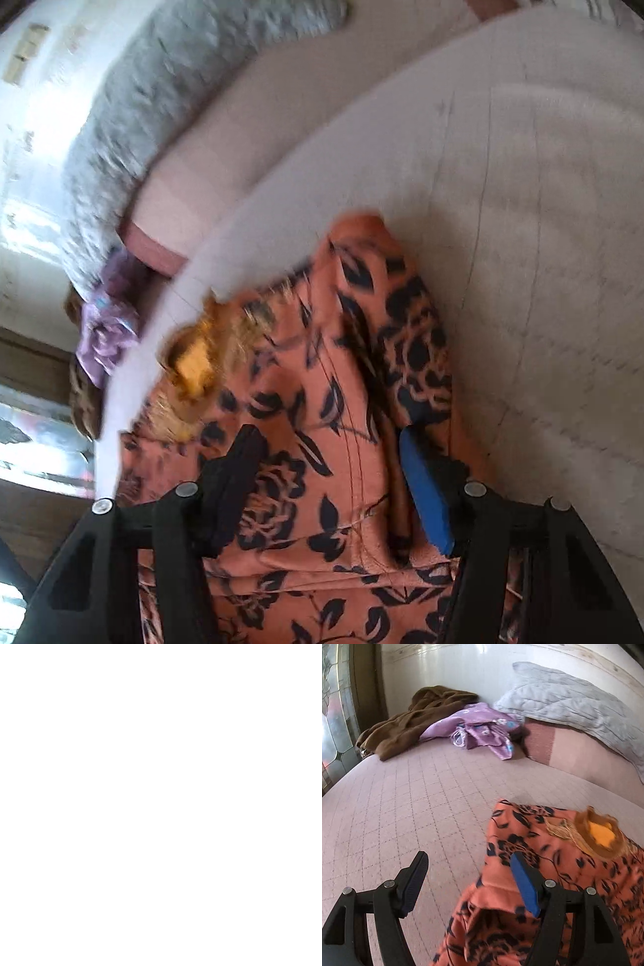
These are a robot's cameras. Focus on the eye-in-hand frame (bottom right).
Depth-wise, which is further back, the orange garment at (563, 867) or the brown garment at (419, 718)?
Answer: The brown garment
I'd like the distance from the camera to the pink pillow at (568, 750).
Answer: Roughly 41.8 cm
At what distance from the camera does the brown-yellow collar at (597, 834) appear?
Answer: Roughly 23.8 cm
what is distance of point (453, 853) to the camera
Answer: Roughly 20.6 cm
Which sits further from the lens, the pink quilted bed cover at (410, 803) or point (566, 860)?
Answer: The pink quilted bed cover at (410, 803)
